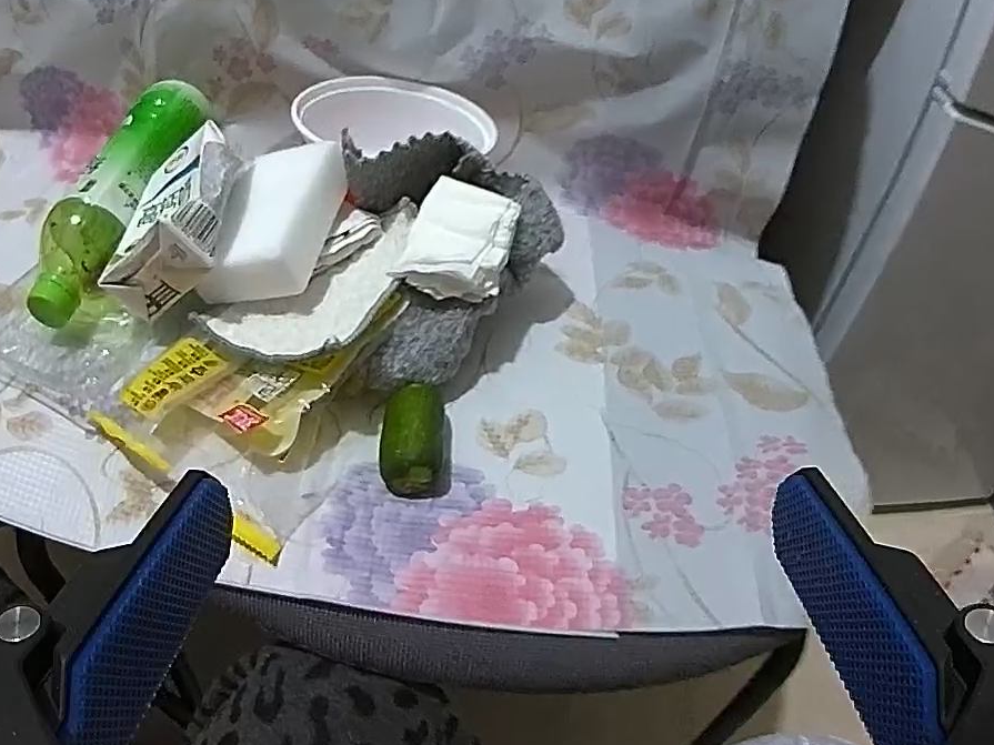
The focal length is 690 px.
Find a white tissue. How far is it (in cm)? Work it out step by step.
Position in the image: (458, 247)
Edges: (414, 226), (507, 259)
Size in the image = √((507 − 414)² + (259 − 226)²) = 99 px
Real size ≈ 5.6 cm
Depth = focal length × real size ÷ size in the image = 690 × 5.6 ÷ 99 = 39.0 cm
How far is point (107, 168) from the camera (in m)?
0.380
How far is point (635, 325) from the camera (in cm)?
44.5
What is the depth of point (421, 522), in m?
0.315
